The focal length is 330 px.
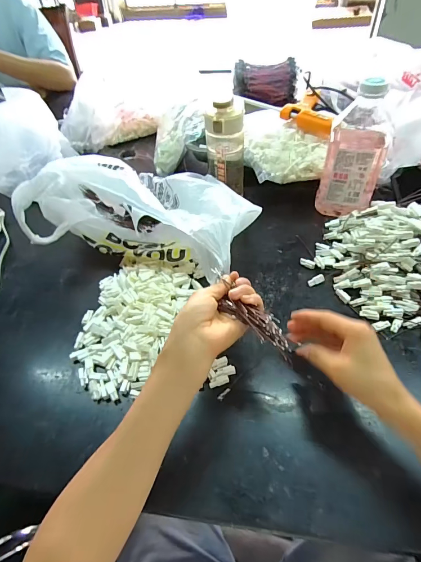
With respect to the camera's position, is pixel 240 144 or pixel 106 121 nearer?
pixel 240 144

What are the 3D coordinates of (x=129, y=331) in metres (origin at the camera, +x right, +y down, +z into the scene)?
(-0.115, 0.072, 0.465)

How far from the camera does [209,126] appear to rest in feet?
1.81

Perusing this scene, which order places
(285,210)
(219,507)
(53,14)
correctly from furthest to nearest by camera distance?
(53,14) → (285,210) → (219,507)

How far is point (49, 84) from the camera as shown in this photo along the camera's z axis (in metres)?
1.23

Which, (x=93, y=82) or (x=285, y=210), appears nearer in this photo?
(x=285, y=210)

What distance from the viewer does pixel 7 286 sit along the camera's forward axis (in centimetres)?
56.0

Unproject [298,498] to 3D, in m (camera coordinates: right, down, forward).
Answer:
(0.088, 0.219, 0.331)

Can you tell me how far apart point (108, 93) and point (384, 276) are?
2.853 ft

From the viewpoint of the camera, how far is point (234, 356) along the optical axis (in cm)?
43.8

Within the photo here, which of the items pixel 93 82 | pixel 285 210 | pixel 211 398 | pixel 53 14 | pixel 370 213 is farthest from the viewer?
pixel 53 14

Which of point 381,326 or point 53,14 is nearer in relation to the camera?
point 381,326

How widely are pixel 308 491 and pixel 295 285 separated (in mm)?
282

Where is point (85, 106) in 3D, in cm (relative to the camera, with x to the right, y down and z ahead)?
(-34.0, -47.6, 89.5)

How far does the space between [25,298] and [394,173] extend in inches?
28.33

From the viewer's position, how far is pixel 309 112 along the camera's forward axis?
643mm

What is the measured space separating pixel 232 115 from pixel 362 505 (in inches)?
21.95

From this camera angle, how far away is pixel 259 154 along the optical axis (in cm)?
62.5

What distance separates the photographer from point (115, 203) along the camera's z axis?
1.650 ft

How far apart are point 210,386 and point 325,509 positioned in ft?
0.57

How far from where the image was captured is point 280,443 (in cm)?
37.4

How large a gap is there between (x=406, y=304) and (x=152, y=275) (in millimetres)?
379

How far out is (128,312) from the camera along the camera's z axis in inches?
18.96
